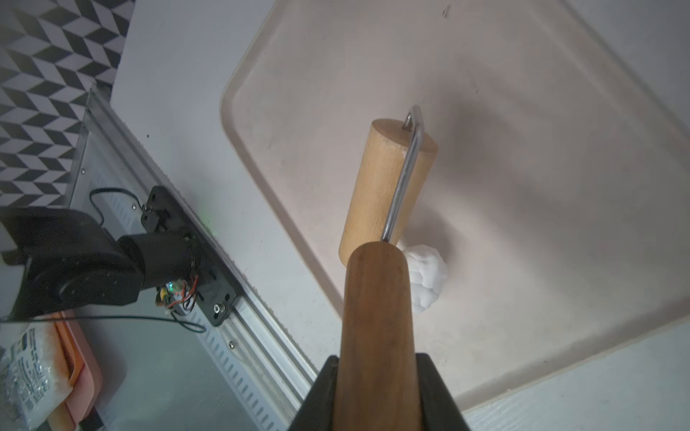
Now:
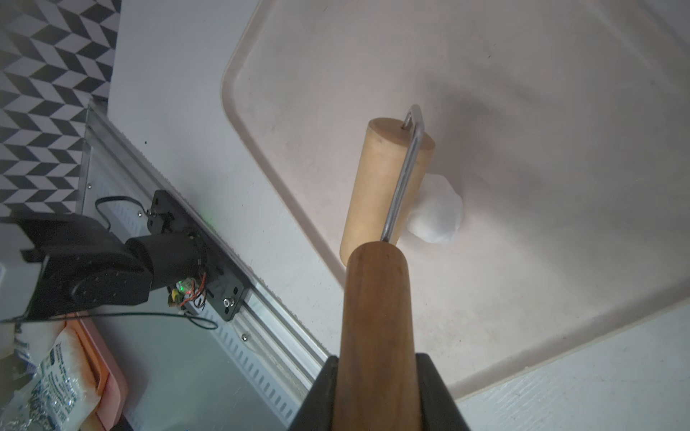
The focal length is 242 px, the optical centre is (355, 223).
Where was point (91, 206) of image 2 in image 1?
[83, 192]
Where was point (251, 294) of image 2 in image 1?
[243, 302]
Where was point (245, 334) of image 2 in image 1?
[232, 341]
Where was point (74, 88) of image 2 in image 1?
[78, 71]
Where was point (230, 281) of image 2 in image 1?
[222, 287]
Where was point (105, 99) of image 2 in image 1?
[109, 85]
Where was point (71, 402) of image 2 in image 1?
[41, 391]
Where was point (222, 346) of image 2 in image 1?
[208, 350]
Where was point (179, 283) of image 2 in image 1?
[169, 284]
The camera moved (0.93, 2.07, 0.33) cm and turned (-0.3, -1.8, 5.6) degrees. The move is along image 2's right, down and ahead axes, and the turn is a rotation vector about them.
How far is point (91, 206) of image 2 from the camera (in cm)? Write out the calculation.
In image 1: (83, 192)
Lens distortion: small
Without the rotation = (83, 192) rotated by (0.3, 1.8, -5.6) degrees = (98, 217)
Disparity in y = 217 − 206 = 11 px
Pixels from centre = 217 − 223 = -6 px
Depth = (focal length × move down − pixels from centre × move ahead) ÷ disparity = (242 × 2.07 − (-6) × 0.33) ÷ 11 = (500.94 − (-1.98)) ÷ 11 = 502.92 ÷ 11 = 45.7 cm
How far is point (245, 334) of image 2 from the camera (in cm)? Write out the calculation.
In image 1: (232, 341)
Lens distortion: small, but non-square pixels can throw off triangulation
Depth by eye ≈ 31.7 cm
